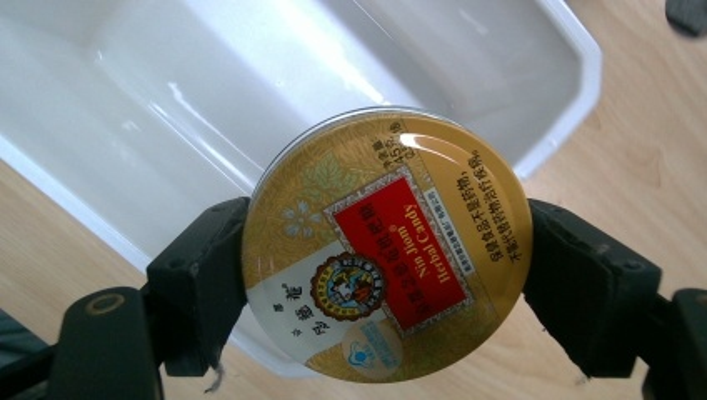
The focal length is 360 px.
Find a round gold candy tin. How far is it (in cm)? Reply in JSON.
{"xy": [389, 232], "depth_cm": 7.2}
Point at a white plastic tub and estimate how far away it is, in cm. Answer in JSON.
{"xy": [160, 92], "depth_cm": 24.7}
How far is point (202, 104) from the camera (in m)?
0.25
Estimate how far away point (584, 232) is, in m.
0.07
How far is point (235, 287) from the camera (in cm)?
7.6
